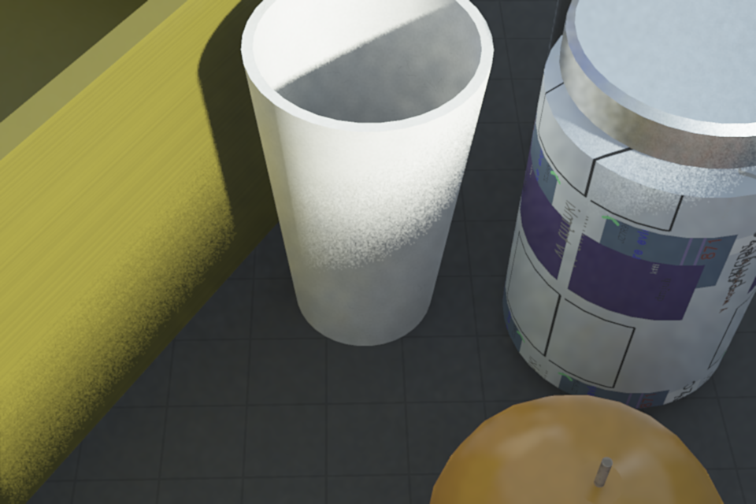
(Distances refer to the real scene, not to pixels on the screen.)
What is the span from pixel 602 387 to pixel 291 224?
108mm

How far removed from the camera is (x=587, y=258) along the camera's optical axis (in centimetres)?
29.3

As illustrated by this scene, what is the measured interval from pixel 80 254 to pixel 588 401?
0.140m

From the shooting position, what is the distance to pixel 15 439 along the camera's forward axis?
0.989 ft

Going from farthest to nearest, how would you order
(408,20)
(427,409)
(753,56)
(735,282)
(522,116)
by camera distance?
(522,116), (427,409), (408,20), (735,282), (753,56)

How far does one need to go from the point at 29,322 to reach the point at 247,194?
0.099 metres

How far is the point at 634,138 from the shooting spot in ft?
0.848

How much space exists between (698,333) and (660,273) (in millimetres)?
35

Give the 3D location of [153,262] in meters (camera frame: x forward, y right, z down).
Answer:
(0.326, -0.068, 0.003)

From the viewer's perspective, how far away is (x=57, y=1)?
0.463 metres

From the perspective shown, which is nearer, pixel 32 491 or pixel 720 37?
pixel 720 37

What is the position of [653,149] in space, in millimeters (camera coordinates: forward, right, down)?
(258, 66, -25)

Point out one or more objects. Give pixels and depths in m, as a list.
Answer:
- cup (365, 176): 0.282 m

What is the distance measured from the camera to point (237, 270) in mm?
378

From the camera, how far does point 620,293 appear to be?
29.6cm

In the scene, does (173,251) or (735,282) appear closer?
(735,282)

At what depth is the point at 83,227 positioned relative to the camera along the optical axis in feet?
0.938

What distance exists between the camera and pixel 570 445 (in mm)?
258
